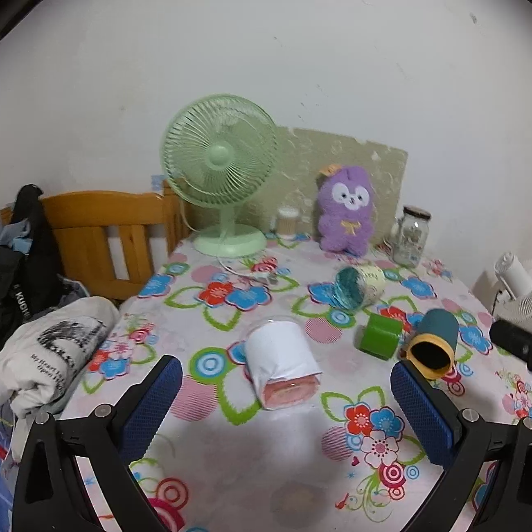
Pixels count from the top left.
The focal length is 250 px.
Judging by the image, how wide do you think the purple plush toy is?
Around 13.7 cm.
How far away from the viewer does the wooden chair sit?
Around 64.2 cm.
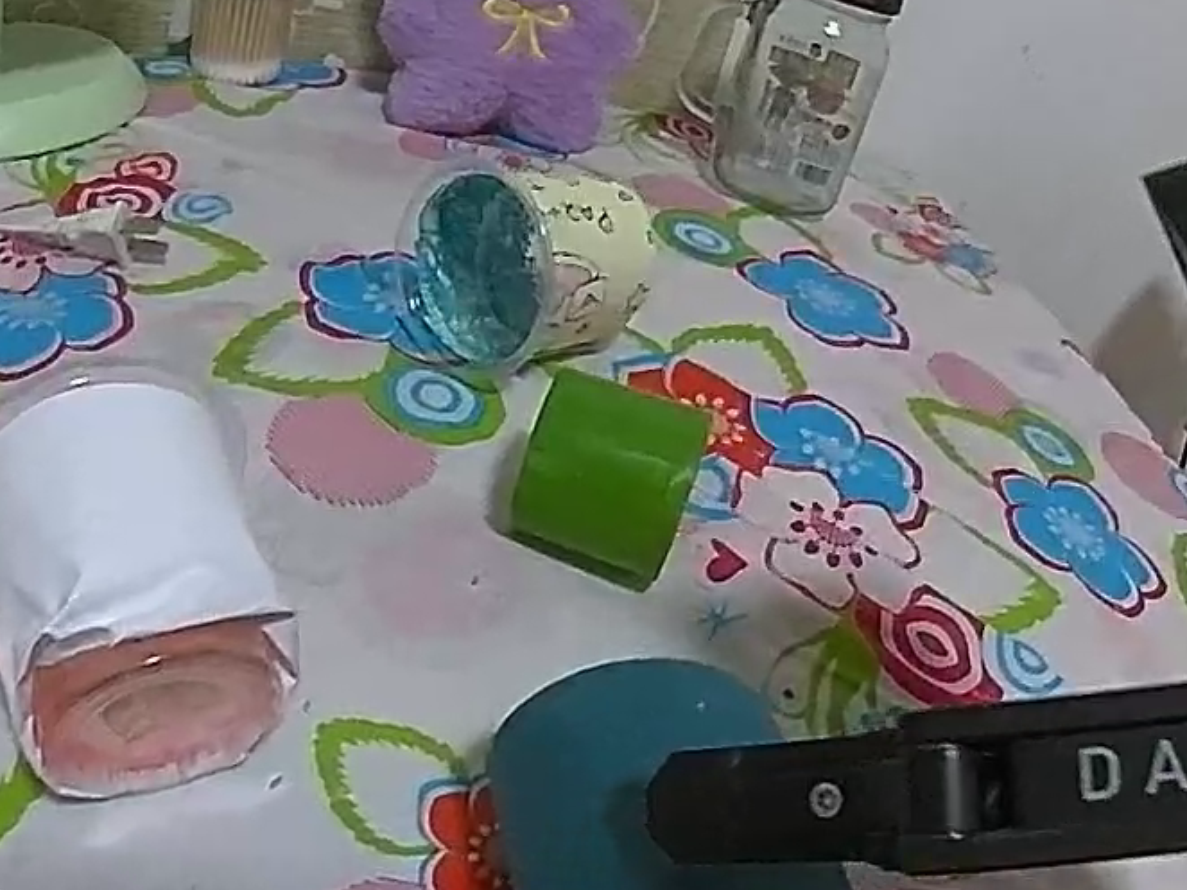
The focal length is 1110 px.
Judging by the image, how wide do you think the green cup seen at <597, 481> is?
Around 4.7 cm.
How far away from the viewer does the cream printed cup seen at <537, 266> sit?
Around 35.8 cm.
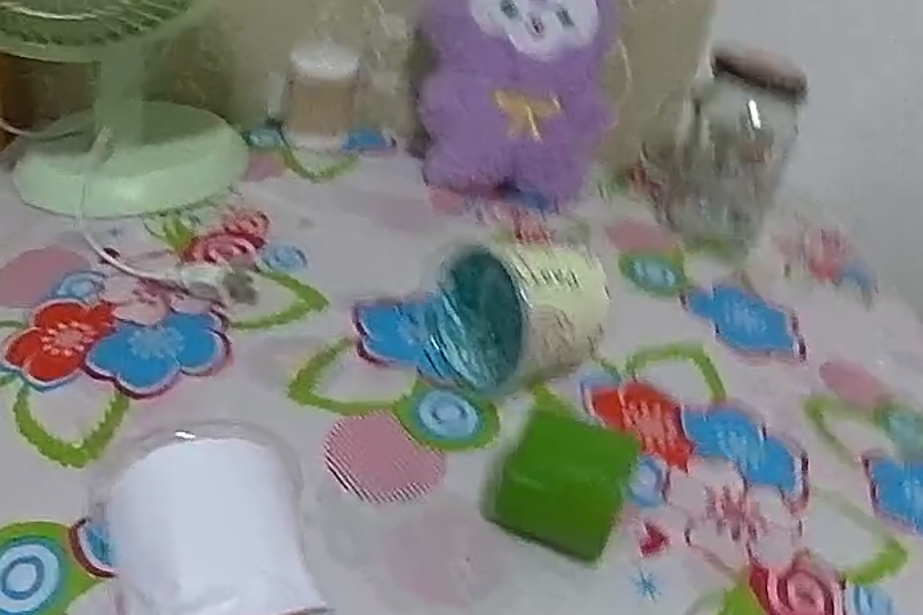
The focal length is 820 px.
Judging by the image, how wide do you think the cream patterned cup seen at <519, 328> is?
Around 9.0 cm.
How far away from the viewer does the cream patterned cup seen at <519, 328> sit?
Around 37.9 cm.
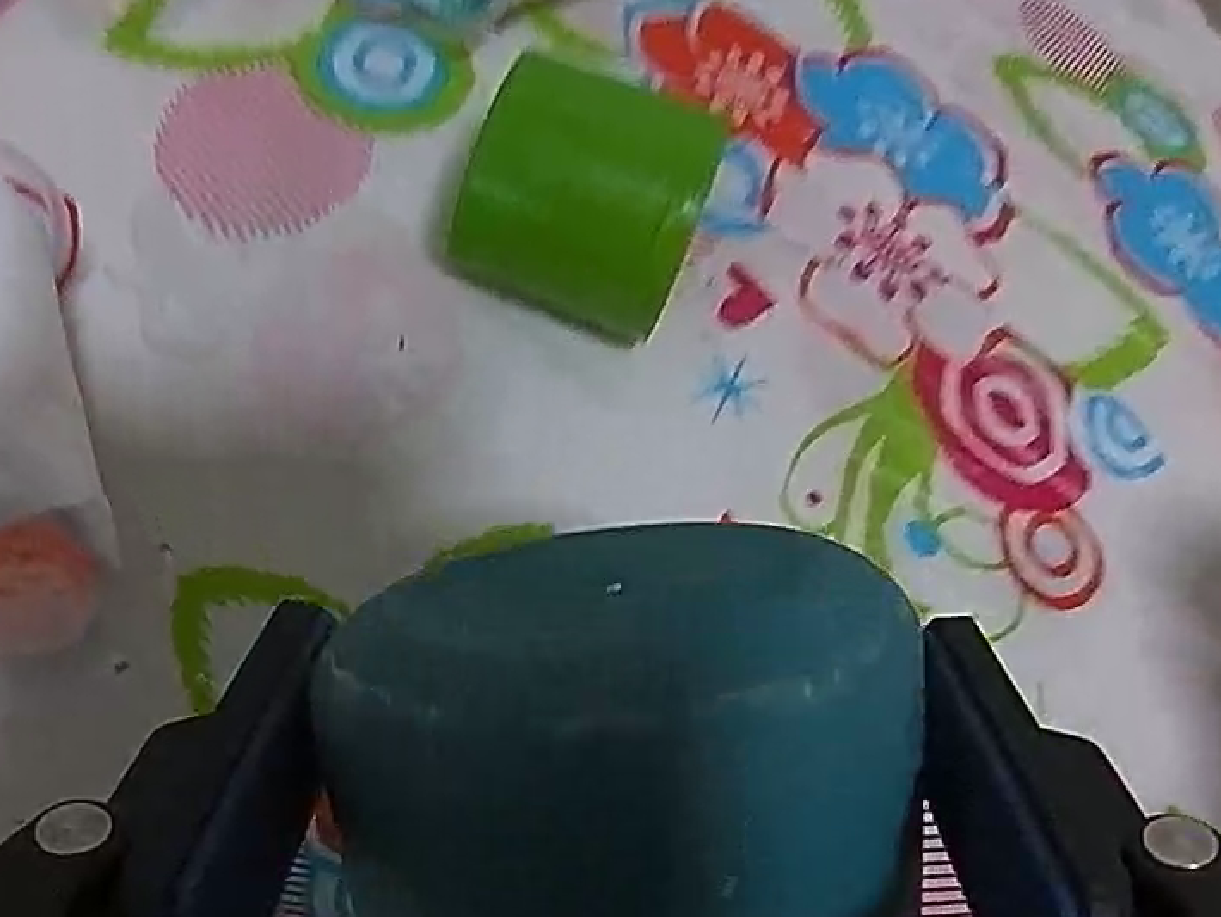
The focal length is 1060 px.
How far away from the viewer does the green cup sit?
Around 20.5 cm.
